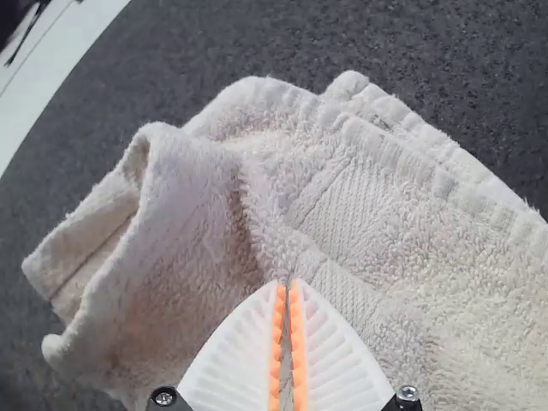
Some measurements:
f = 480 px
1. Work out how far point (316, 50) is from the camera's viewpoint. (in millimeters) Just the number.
220
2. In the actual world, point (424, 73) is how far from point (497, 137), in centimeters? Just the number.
4.6
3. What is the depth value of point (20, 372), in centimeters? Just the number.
24.0
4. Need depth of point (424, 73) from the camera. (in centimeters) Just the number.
18.8
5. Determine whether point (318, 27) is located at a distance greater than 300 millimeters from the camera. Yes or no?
no
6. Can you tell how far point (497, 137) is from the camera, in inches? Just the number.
6.3
